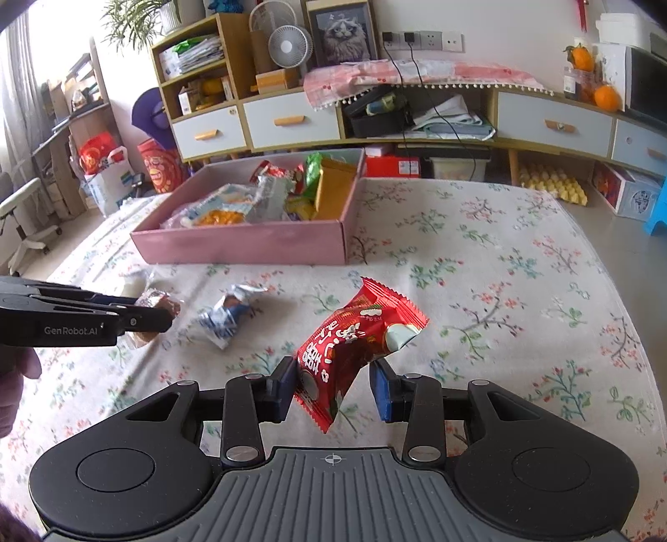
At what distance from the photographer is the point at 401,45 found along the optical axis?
92.4cm

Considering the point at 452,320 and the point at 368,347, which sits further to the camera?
the point at 452,320

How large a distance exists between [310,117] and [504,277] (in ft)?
3.28

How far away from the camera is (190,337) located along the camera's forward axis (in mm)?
235

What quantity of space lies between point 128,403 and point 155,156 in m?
1.54

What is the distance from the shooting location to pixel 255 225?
26.6 centimetres

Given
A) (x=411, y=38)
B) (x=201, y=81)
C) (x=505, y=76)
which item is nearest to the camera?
(x=505, y=76)

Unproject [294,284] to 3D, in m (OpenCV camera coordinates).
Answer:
(-0.035, -0.002, 0.270)

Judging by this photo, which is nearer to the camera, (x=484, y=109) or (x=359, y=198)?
(x=359, y=198)

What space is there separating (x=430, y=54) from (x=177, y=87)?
1.09 m

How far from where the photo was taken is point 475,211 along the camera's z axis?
1.055ft

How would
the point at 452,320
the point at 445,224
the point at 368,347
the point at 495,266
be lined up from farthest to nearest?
the point at 445,224 → the point at 495,266 → the point at 452,320 → the point at 368,347

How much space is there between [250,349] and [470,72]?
106.3 cm

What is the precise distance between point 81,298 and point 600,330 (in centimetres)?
41.8

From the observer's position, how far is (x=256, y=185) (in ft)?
1.29

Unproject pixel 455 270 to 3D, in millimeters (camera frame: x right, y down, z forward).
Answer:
(103, -14, 253)

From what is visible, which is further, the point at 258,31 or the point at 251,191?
the point at 258,31

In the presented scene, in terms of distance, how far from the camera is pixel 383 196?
1.221 ft

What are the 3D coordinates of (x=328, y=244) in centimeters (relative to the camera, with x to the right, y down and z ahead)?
(-0.5, -3.7, 26.7)

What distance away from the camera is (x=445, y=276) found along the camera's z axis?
0.817 feet

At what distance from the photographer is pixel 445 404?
0.08 metres

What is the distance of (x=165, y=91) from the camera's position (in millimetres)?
1019

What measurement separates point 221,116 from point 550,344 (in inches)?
51.08
